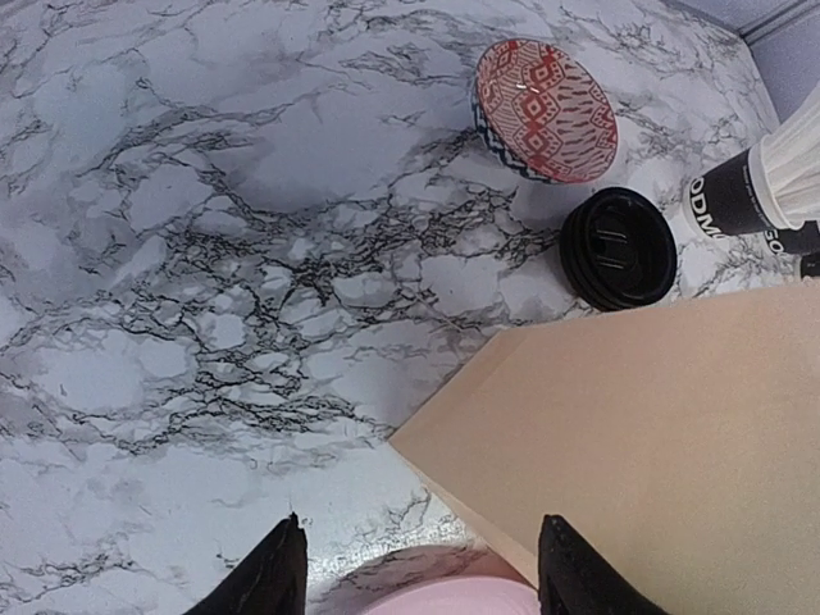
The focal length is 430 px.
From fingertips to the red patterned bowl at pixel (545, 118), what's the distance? About 32.1 cm
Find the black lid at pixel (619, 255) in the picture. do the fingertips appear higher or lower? Lower
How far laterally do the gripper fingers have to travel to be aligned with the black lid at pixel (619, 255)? Right by 14.8 cm
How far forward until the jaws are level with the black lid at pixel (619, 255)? About 22.6 cm
